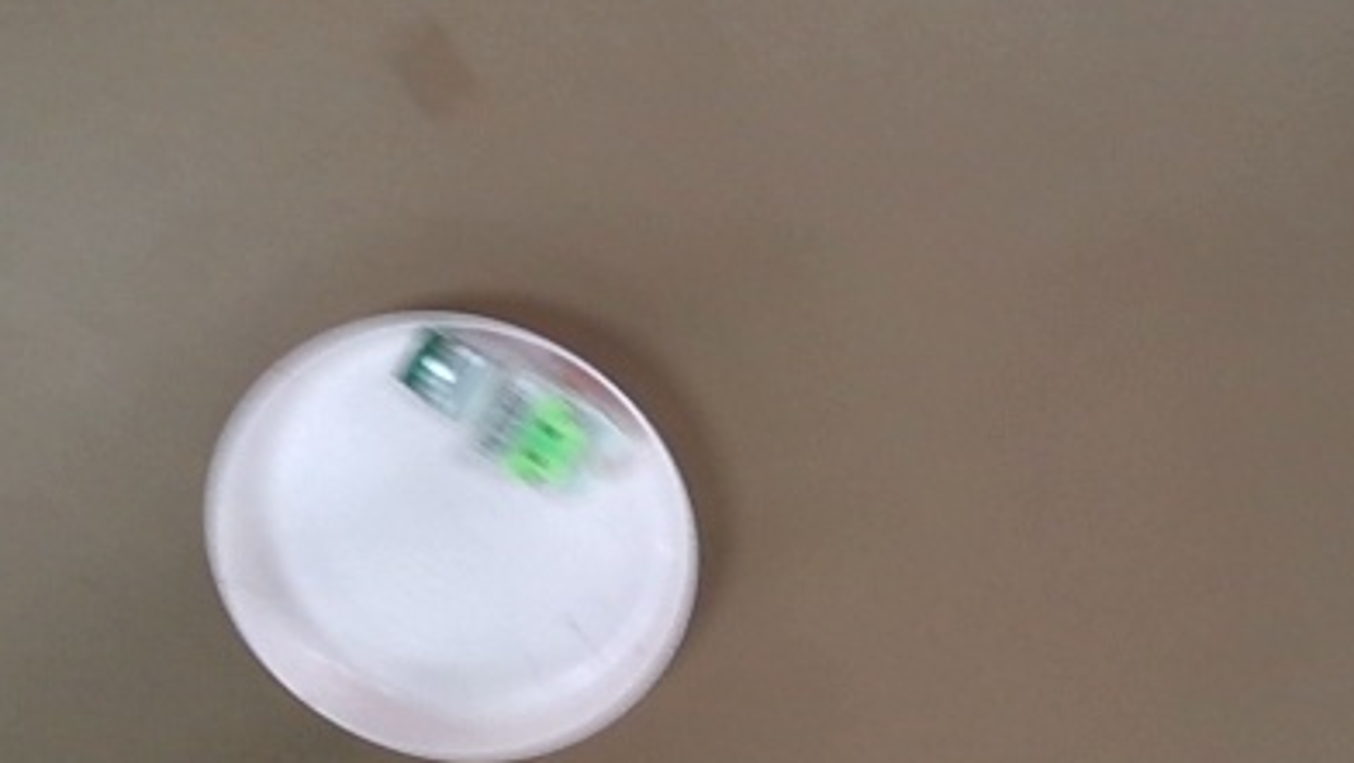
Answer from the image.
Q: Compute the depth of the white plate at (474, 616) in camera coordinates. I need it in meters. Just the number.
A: 0.542
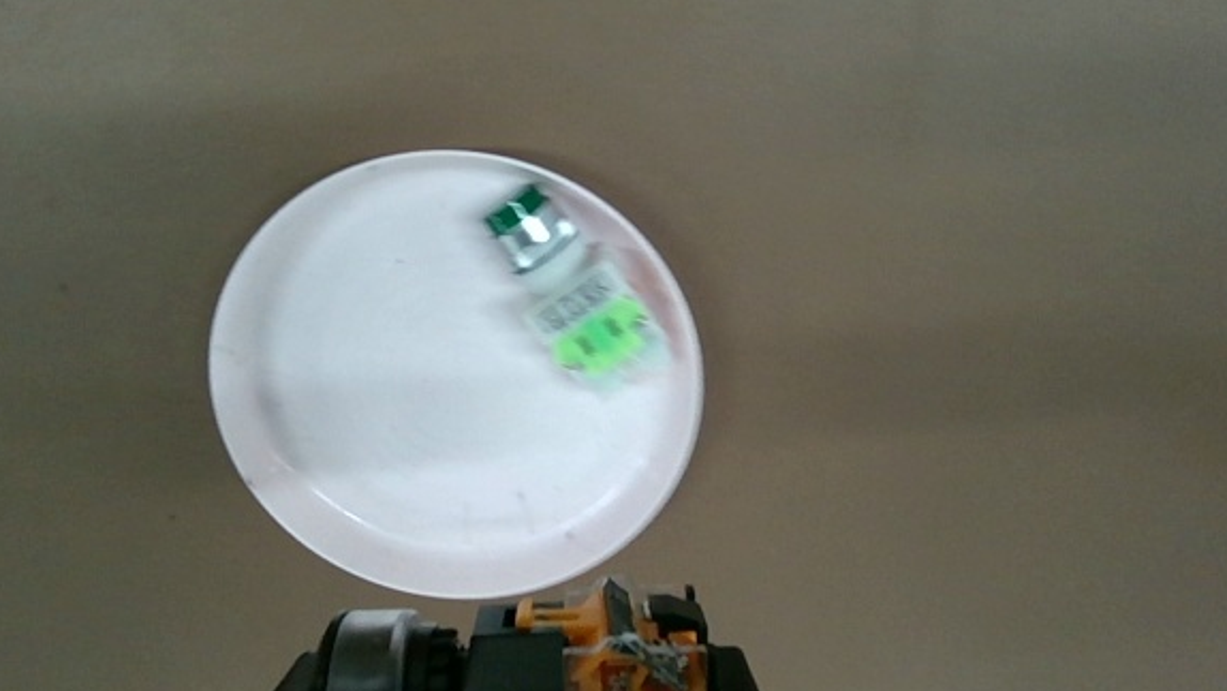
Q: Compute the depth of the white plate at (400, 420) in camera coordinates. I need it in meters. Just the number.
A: 0.337
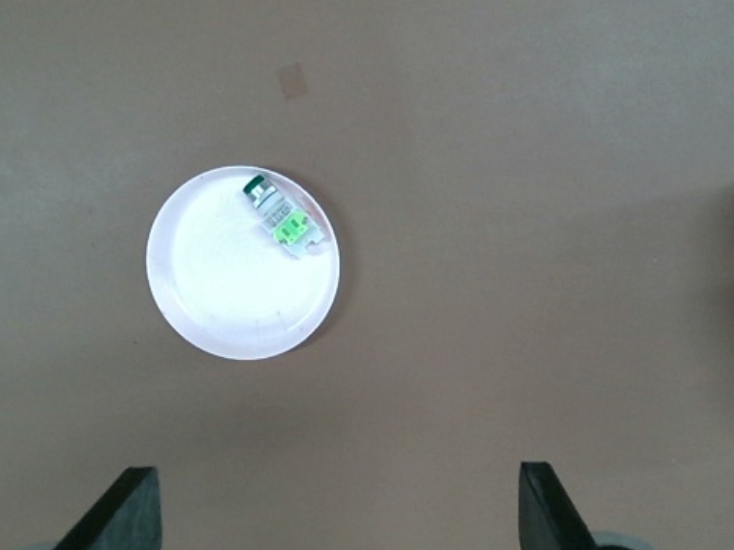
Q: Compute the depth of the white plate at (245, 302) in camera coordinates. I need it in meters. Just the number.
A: 0.595
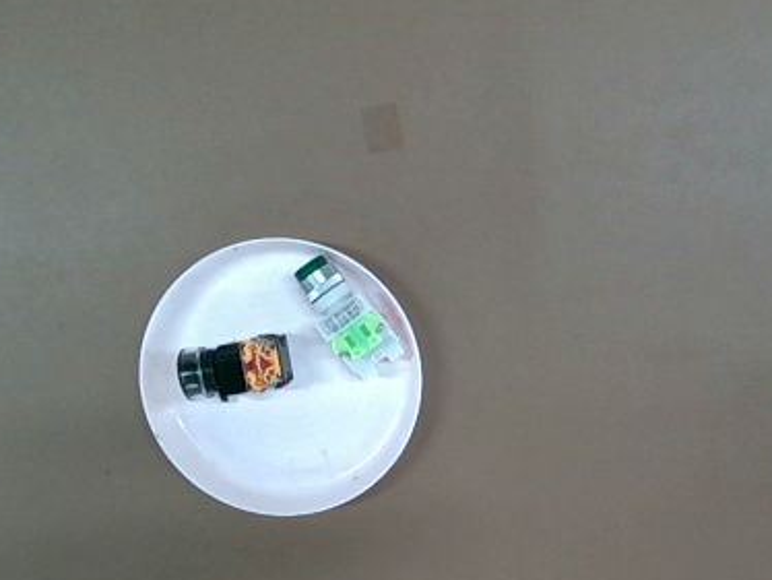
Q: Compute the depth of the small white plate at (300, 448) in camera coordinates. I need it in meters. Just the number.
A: 0.548
